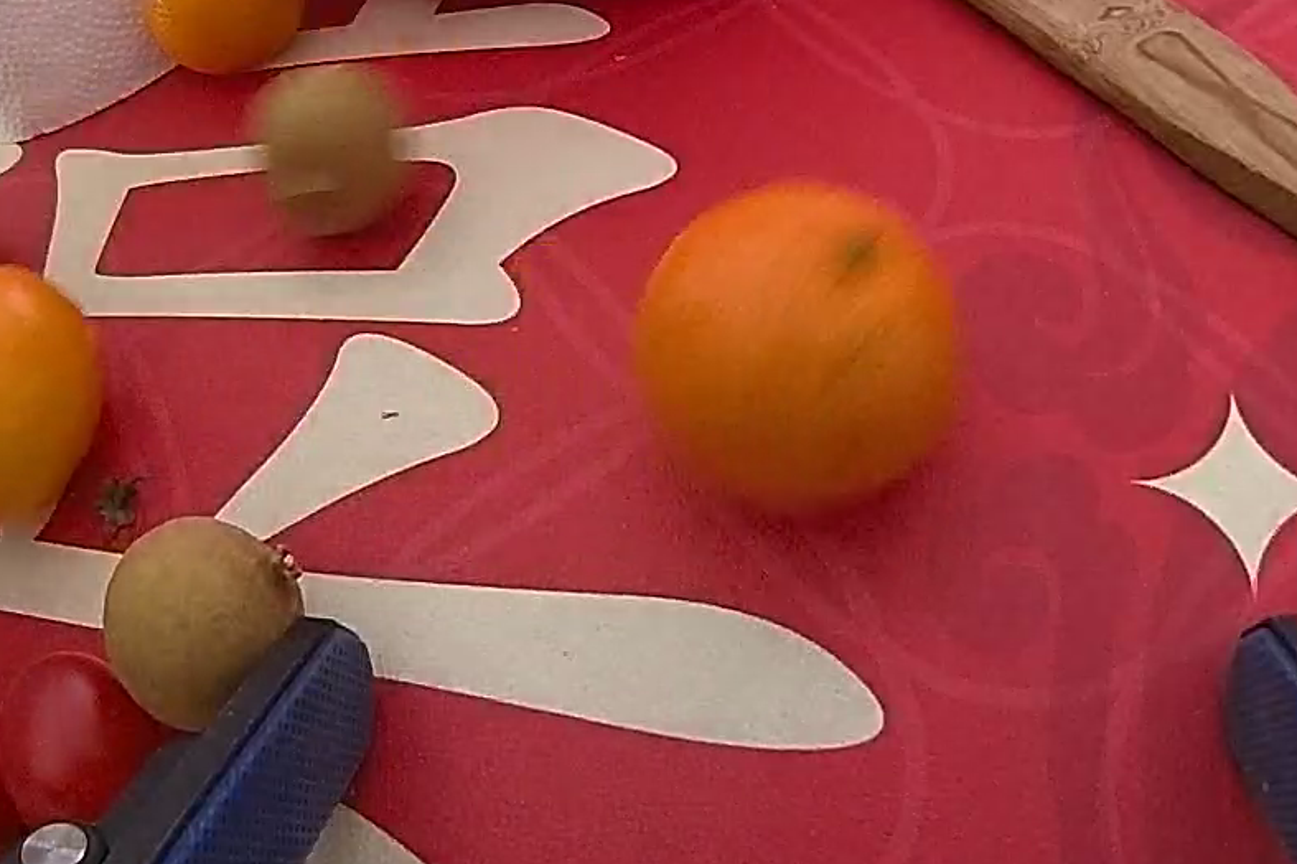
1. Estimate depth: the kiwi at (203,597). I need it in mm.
~96 mm.
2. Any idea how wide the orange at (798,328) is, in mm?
~35 mm.
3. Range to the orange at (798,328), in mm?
~103 mm.
